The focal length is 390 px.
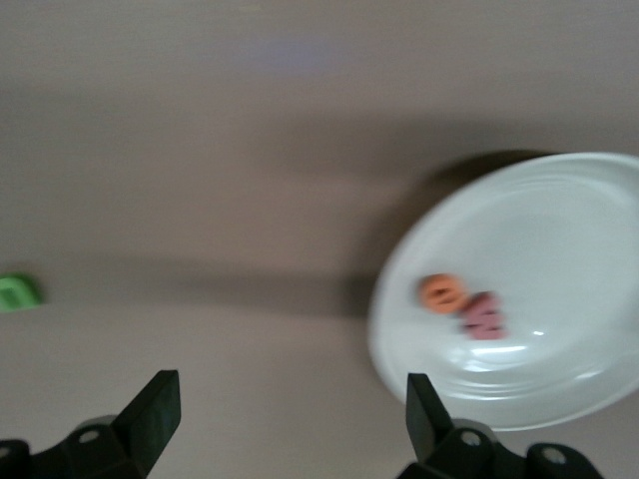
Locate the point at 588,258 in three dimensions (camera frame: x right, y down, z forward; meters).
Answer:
(0.165, 0.011, 0.236)

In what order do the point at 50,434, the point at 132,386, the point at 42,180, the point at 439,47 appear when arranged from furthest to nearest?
the point at 50,434 > the point at 132,386 > the point at 42,180 > the point at 439,47

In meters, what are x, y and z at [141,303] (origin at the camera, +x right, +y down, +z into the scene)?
(-0.118, 0.041, 0.251)

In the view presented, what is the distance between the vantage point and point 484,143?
0.688ft

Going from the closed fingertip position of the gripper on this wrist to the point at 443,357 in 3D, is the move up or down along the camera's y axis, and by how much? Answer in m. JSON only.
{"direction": "down", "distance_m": 0.021}

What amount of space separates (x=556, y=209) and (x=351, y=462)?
0.253 metres

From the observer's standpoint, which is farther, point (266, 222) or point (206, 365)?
point (206, 365)

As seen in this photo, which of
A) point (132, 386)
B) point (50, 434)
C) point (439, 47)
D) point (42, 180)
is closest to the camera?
point (439, 47)

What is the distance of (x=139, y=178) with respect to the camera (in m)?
0.215

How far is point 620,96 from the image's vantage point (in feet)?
0.658

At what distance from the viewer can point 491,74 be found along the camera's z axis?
0.640 feet

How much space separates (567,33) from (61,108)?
259 mm

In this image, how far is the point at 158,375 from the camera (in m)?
0.140

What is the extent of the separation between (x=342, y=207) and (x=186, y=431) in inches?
8.79

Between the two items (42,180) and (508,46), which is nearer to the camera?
(508,46)

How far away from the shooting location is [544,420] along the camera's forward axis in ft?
0.896

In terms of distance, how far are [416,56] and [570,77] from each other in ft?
0.266

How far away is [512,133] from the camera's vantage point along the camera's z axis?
208 millimetres

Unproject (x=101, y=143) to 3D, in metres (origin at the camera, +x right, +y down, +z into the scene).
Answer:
(-0.119, -0.053, 0.207)

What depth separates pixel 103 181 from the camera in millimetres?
216

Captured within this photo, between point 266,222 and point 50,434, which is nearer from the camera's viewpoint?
point 266,222

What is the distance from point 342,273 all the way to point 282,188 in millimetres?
67

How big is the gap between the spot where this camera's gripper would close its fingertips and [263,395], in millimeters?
140

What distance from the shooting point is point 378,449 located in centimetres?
31.6

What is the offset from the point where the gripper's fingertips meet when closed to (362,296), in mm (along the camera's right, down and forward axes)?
(37, -24, 87)

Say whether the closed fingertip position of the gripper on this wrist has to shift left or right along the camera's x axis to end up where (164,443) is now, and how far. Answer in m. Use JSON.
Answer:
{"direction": "left", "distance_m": 0.045}

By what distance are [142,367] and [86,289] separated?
2.75 inches
